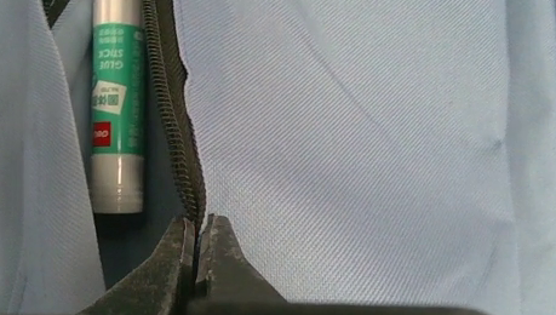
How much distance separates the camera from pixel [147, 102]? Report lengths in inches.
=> The camera is 7.6 in from pixel [147, 102].
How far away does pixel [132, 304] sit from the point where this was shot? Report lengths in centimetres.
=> 7.9 cm or so.
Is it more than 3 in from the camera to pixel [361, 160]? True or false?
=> True
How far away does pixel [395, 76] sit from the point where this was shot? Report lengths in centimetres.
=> Maybe 19.7 cm.
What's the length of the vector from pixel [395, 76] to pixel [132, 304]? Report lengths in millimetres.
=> Approximately 145 mm.
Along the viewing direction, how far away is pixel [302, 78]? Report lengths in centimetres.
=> Roughly 17.9 cm from the viewpoint.
